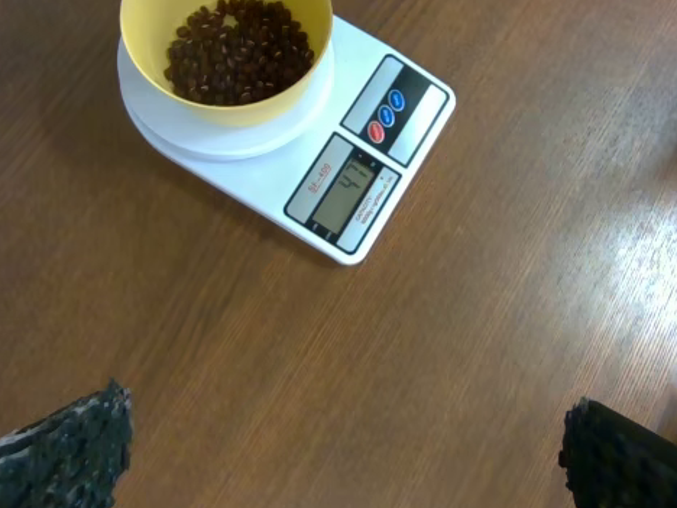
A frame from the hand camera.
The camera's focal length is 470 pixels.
Looking through the gripper camera, what's the vertical distance between the gripper's aim line and the bowl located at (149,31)? Reply in plain English.

Shift 0.070 metres up to line up.

How far ahead of the fingertips, along the approach axis, is the bowl? Reply in plain English.

Roughly 0.243 metres ahead of the tips.

Give the along-axis distance from the fingertip plane to the scale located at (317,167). Reply in plain English.

Close to 0.241 metres.

State the up/down offset of the blue TARE button located at (398,102) from the gripper's pointing line in the gripper frame. Reply in plain English.

Estimate: 0.023 metres up.

The bowl, relative to the gripper: left side or right side? Reply in plain English.

Should be left.

